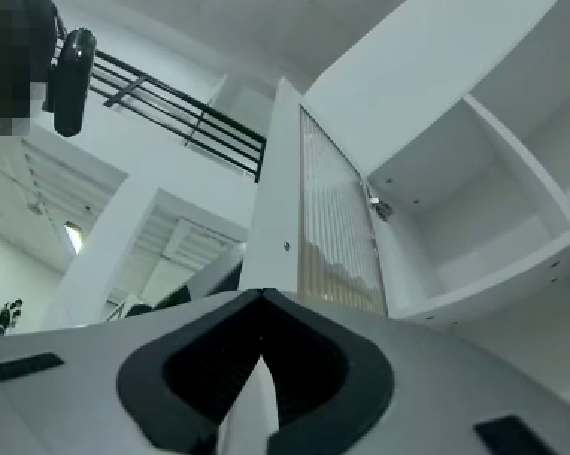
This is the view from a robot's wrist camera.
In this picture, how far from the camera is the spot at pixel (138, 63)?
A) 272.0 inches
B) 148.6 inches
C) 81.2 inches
C) 81.2 inches

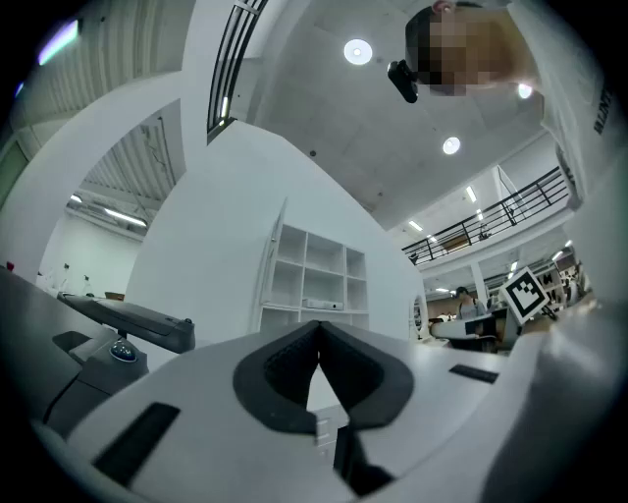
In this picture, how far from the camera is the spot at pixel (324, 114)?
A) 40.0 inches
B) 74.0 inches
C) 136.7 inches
C) 136.7 inches

